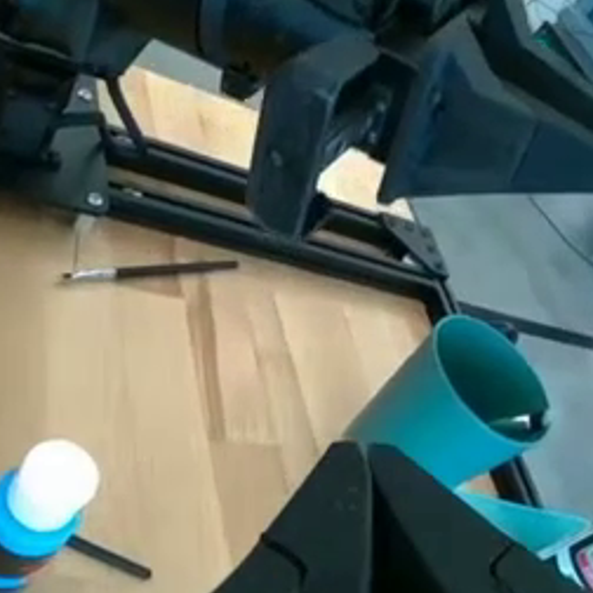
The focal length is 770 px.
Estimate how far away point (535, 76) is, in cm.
27.0
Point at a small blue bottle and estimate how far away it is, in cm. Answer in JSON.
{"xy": [43, 495], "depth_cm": 26.5}
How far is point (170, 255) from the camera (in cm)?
52.3
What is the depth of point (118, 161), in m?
0.54
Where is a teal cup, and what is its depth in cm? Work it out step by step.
Position in the image: (455, 410)
Endpoints: (402, 367), (509, 460)
Apparent size = √((509 - 402)² + (460 - 367)²) = 142 px
Real size ≈ 7.5 cm
Depth = focal length · real size / apparent size = 770 · 7.5 / 142 = 40.7 cm
